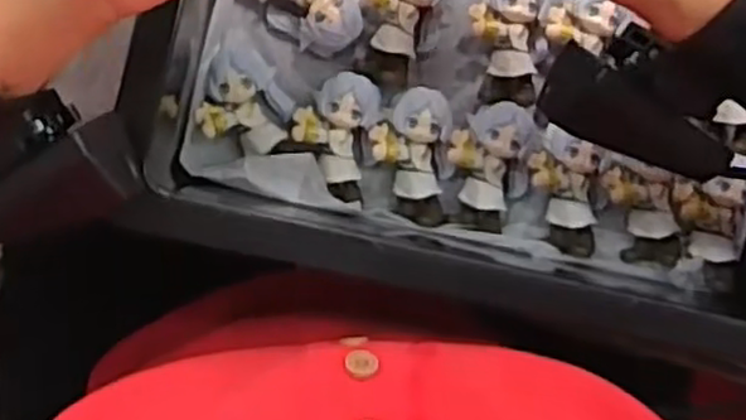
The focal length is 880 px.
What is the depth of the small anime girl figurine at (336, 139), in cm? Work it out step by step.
Opposite edges: (354, 72), (329, 195)
Physical size ≈ 5.9 cm
Size in the image = √((354 - 329)² + (195 - 72)²) = 126 px
Distance = focal length × physical size / size in the image = 880 × 5.9 / 126 = 41.2 cm
